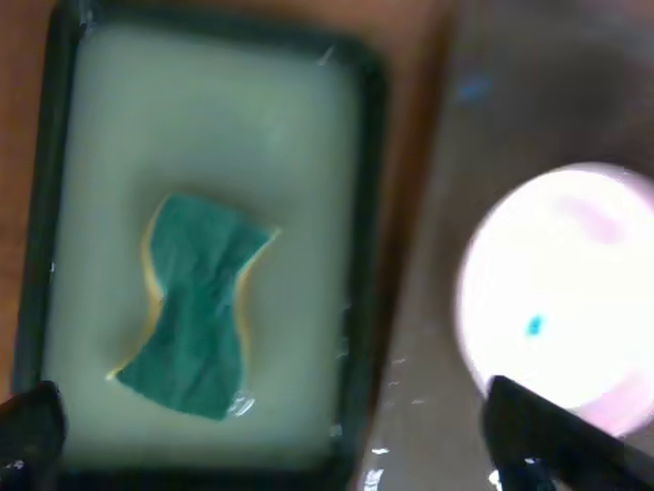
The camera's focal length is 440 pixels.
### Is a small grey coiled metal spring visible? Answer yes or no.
No

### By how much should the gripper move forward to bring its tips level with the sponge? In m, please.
~0.137 m

